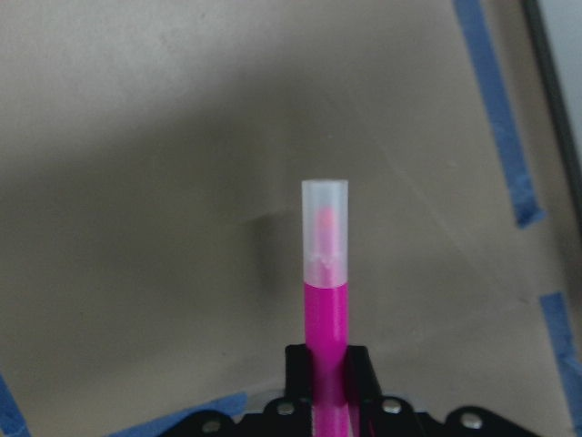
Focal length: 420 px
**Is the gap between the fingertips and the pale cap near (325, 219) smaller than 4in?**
yes

